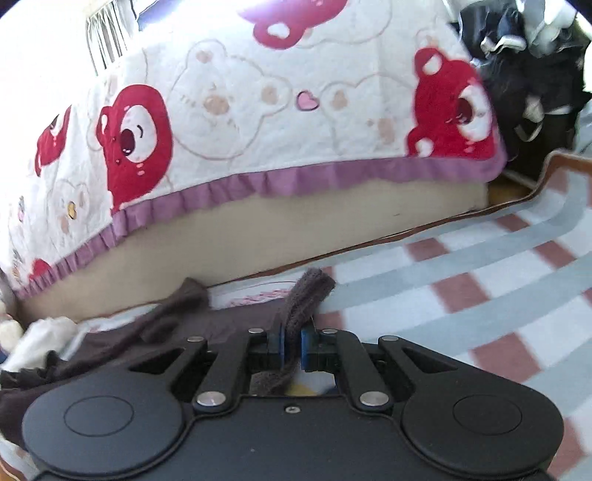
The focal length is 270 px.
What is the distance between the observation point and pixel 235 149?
0.454m

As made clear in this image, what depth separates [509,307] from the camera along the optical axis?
10.81 inches

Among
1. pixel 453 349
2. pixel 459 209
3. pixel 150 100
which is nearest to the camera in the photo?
pixel 453 349

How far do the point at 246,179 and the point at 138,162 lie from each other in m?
0.214

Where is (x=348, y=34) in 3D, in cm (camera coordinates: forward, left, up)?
(36.4, -10.1, 39.5)

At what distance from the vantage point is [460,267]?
0.380m

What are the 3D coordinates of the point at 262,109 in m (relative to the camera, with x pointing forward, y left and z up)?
(0.423, 0.050, 0.253)

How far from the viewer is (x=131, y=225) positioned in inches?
18.74

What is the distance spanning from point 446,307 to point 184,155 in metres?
0.494

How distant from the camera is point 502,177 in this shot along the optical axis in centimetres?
56.9

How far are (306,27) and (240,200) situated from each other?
0.354 meters

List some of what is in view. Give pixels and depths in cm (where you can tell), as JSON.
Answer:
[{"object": "sweater", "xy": [307, 296]}, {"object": "blanket", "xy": [463, 274], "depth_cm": 36.4}, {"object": "bear-print cover", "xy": [259, 111], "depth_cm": 42.5}]

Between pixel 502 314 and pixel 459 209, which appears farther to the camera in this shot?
pixel 459 209

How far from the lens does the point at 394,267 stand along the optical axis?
0.445 m

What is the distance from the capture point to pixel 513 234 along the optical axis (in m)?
0.388

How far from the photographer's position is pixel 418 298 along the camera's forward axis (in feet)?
1.188

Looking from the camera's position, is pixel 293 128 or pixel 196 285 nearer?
pixel 293 128

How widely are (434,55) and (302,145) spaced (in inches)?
12.59
